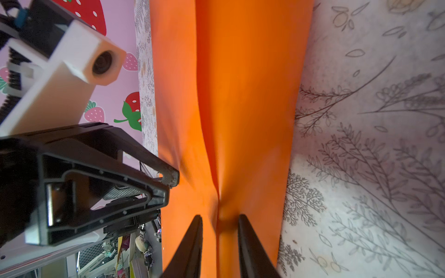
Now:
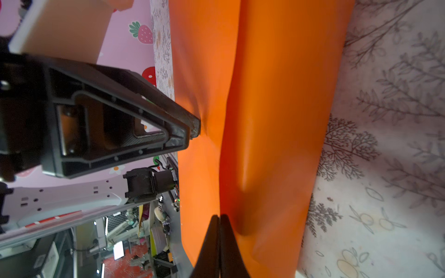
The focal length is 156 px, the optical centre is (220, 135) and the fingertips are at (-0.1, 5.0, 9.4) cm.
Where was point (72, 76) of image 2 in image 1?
[63, 159]
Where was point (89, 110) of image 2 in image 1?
[76, 183]
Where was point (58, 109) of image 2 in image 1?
[48, 187]
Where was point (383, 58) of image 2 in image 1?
[321, 135]
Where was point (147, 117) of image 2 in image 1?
[130, 183]
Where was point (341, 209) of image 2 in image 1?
[304, 251]
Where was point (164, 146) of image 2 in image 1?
[146, 205]
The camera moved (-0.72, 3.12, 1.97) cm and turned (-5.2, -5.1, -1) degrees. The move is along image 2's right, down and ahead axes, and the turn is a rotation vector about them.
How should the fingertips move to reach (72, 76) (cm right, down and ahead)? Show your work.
Match in image 1: (63, 159)
Lens distortion: small, but non-square pixels can throw off triangulation
Depth by eye ≈ 8.2 cm
Right of the camera ≈ -7.8 cm
Down from the camera ≈ -2.9 cm
From the fingertips = (right, down, depth) - fingertips = (-7.8, -2.9, 8.2) - (-0.1, 5.0, 9.4) = (-7.7, -7.9, -1.2) cm
Would the fingertips close on that exact spot? no
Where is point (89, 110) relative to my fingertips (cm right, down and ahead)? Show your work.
Match in image 1: (76, 183)
Lens distortion: small, but non-square pixels can throw off triangulation
Depth by eye ≈ 9.4 cm
Right of the camera = (x - centre x) × depth / focal length = (89 - 220) × 9.4 / 156 = -7.9 cm
Down from the camera = (y - centre y) × depth / focal length = (110 - 135) × 9.4 / 156 = -1.5 cm
From the fingertips = (right, down, depth) - fingertips = (-7.9, -1.5, 9.4) - (-0.1, 5.0, 9.4) = (-7.8, -6.5, 0.0) cm
Would the fingertips close on that exact spot? no
